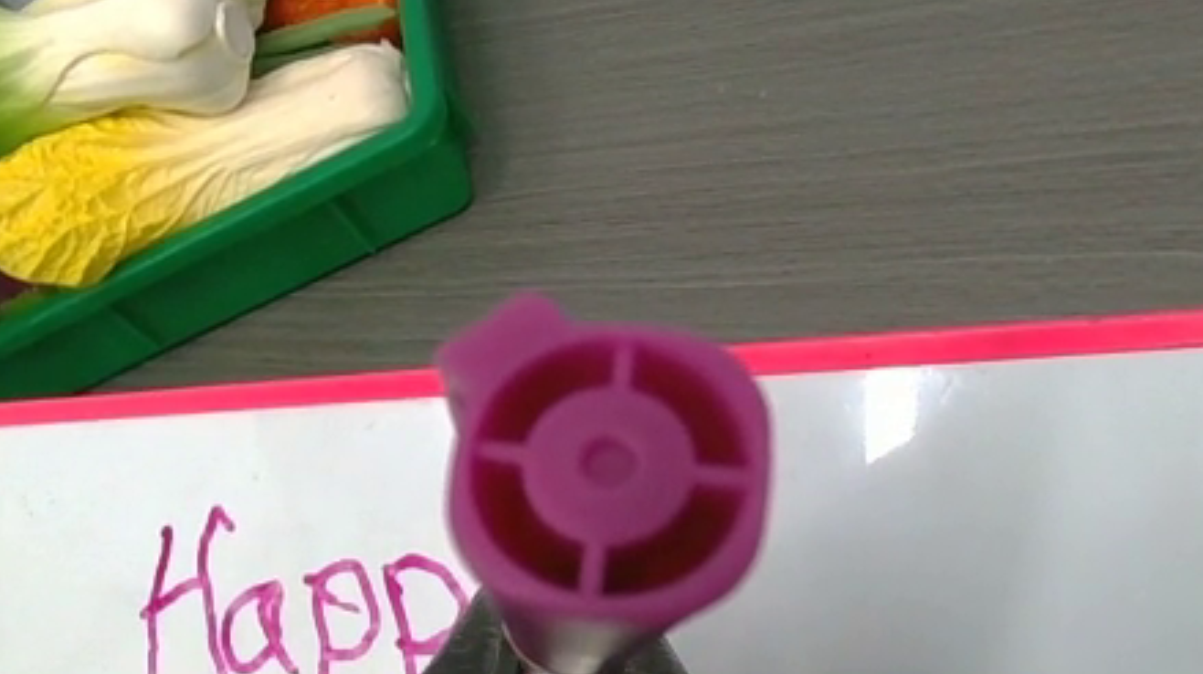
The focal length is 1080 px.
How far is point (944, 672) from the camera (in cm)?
17.3
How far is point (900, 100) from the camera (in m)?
0.42
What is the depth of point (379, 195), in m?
0.47
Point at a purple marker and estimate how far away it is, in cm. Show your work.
Position in the image: (609, 494)
Edge pixels: (455, 544), (747, 371)
Size in pixels = sqrt((747 - 455)**2 + (544 - 371)**2) = 339 px
Physical size ~ 1.7 cm
Distance = focal length * physical size / size in pixels = 1080 * 1.7 / 339 = 5.4 cm
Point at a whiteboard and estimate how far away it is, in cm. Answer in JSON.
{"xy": [1119, 557], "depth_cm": 16.1}
